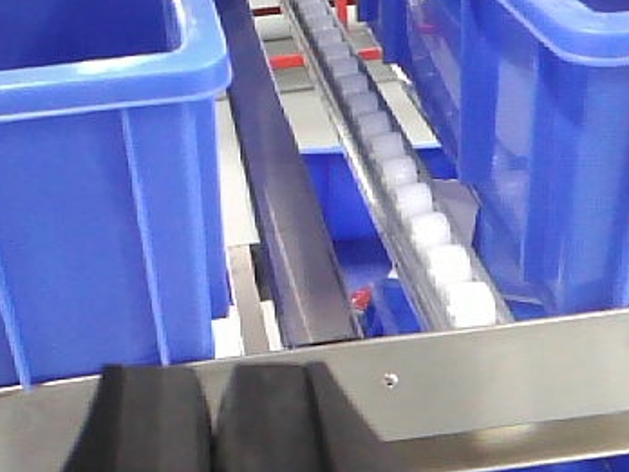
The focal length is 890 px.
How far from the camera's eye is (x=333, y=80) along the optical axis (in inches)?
28.13

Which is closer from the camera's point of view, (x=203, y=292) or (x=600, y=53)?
(x=600, y=53)

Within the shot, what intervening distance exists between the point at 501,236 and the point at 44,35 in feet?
1.500

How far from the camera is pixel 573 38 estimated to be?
0.370 metres

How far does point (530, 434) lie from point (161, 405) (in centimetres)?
41.2

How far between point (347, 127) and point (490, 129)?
0.559ft

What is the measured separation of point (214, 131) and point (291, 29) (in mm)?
499

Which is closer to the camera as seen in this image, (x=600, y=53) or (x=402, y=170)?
(x=600, y=53)

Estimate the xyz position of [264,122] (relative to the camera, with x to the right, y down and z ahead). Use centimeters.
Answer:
(-3.6, -8.4, 65.8)

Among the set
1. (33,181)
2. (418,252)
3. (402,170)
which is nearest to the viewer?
(33,181)

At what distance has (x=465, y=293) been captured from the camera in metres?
0.473

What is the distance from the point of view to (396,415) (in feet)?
1.510

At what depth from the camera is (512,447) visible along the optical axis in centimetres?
48.5

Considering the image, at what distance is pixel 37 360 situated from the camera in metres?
0.418

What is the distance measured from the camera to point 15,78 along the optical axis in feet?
1.107

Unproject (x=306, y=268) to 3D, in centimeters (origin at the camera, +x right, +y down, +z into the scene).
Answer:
(-0.5, 1.8, 49.2)

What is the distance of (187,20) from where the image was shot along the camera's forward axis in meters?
0.379

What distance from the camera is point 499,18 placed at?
0.465 metres

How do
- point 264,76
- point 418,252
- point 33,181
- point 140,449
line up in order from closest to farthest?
point 140,449, point 33,181, point 418,252, point 264,76

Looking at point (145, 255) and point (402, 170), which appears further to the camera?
point (402, 170)

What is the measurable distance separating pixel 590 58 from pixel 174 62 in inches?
6.54

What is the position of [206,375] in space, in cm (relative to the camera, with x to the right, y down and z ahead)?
(-4.8, 6.2, 39.8)

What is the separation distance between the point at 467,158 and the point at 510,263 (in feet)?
0.267
